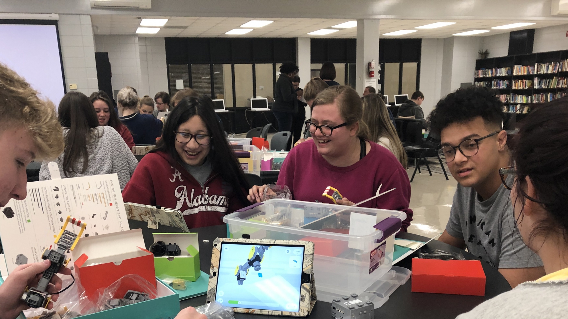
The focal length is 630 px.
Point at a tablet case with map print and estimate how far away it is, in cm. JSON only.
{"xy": [262, 276], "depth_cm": 135.5}
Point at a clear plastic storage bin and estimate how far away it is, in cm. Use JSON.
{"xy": [330, 237], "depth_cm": 140.0}
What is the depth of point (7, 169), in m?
0.964
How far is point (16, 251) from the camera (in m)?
1.456
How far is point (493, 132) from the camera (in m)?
1.695
